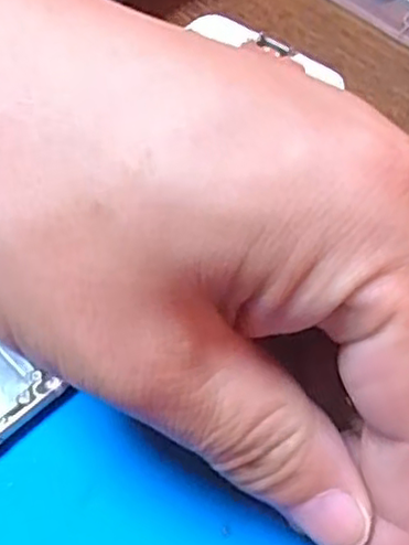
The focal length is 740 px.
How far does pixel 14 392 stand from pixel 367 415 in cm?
10.0

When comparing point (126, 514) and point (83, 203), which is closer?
point (83, 203)

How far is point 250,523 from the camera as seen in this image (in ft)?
0.594

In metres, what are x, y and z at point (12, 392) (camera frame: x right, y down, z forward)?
(-0.049, 0.030, 0.194)

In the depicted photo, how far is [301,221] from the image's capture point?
11.1cm

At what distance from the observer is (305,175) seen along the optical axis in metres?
0.111

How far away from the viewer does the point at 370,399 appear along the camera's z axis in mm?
128

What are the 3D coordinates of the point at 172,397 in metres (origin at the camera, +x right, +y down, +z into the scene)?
(-0.005, 0.021, 0.127)

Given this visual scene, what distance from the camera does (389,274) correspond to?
11.6cm

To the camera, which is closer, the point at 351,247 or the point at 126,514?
the point at 351,247

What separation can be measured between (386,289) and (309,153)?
25 millimetres

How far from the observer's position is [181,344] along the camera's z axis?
12.2cm

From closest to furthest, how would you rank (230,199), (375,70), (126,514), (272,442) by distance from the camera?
(230,199) < (272,442) < (126,514) < (375,70)

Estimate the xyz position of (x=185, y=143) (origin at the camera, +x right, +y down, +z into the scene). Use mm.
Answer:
(-3, -20, 111)

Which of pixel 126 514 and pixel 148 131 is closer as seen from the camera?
pixel 148 131

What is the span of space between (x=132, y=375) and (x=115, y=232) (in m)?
0.026

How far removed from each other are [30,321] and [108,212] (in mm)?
23

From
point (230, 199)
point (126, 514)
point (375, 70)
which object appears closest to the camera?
point (230, 199)

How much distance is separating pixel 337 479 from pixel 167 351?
0.153 feet

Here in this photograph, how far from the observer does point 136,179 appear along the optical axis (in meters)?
0.109

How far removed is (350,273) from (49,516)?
0.107 metres

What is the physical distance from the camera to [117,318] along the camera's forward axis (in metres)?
0.117

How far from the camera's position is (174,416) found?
130 millimetres
